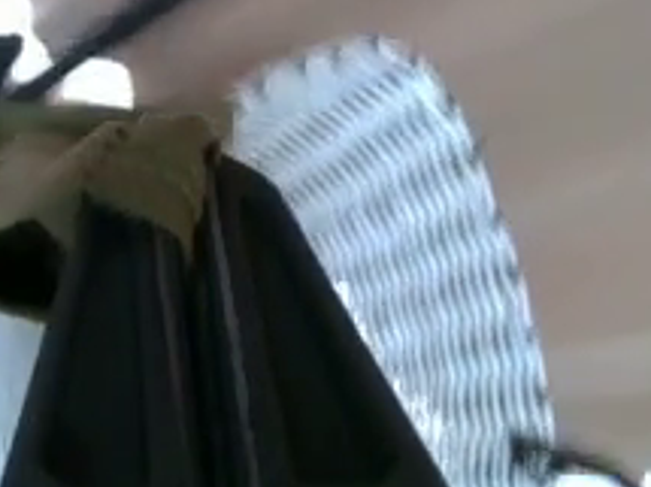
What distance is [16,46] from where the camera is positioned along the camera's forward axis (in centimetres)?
88.0

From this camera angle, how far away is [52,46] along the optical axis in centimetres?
93.7

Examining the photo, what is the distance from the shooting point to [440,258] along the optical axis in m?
0.70

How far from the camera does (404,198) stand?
2.341 ft

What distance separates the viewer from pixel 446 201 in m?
0.71
